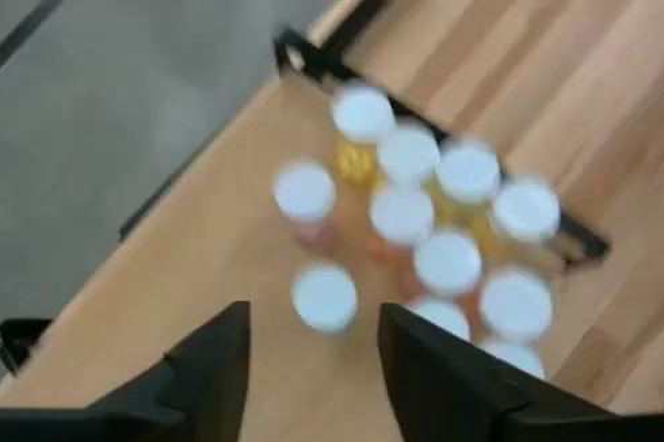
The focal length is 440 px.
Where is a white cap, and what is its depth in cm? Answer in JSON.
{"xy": [323, 290], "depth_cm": 17.9}
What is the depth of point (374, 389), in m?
0.232
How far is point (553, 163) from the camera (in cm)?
39.0
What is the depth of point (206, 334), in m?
0.085
